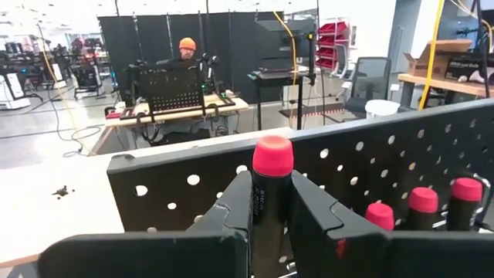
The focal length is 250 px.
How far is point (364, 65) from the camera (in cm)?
342.3
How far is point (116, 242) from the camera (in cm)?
3.4
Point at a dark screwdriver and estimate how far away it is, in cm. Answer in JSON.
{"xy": [465, 198], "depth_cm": 15.5}
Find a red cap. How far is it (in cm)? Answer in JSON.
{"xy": [273, 151], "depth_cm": 8.3}
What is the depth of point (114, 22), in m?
3.33
